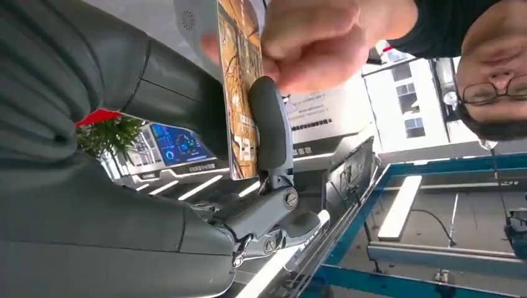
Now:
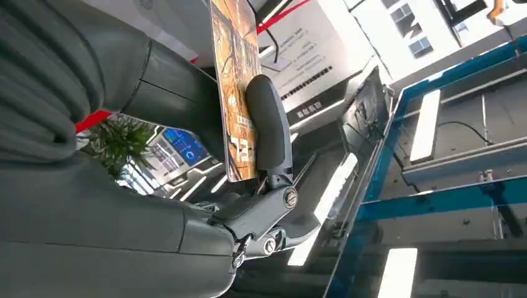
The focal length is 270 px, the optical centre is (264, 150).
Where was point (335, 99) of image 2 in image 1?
[326, 150]
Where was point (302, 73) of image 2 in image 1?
[303, 116]
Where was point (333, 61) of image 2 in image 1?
[334, 115]
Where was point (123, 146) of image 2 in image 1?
[110, 133]
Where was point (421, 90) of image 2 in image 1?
[406, 170]
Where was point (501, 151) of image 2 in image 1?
[461, 256]
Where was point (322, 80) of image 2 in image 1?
[319, 129]
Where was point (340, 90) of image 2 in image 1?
[332, 144]
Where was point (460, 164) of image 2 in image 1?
[422, 256]
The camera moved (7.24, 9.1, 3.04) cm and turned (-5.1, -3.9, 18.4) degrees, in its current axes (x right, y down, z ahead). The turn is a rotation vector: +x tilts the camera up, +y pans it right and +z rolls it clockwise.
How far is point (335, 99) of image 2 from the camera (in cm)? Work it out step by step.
Match in image 1: (326, 150)
Lens distortion: small
Corrected for the turn = (326, 150) rotated by (5.1, 3.9, -18.4) degrees = (339, 103)
Shift in x = 339 − 335 = 4 px, too small to triangulate
Estimated depth ≈ 572.8 cm
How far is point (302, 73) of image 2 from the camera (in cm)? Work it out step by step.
Match in image 1: (303, 116)
Lens distortion: small
Corrected for the turn = (303, 116) rotated by (5.1, 3.9, -18.4) degrees = (305, 77)
Shift in y = 77 − 73 = 4 px, too small to triangulate
Estimated depth ≈ 574.6 cm
